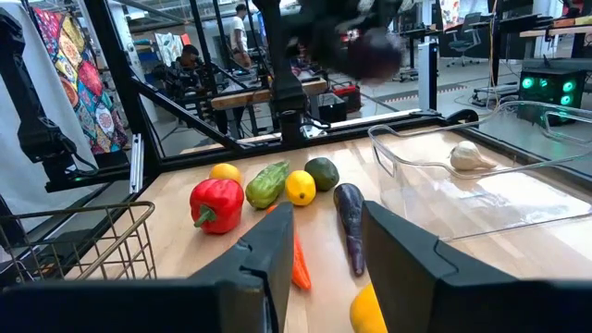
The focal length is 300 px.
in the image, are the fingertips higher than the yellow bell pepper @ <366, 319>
yes
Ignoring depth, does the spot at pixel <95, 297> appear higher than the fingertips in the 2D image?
no
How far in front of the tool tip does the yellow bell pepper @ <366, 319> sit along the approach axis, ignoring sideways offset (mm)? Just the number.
63
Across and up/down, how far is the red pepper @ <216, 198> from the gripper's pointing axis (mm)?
119 left, 129 down
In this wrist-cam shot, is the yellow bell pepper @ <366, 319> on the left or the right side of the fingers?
right
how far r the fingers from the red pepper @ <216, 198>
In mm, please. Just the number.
330
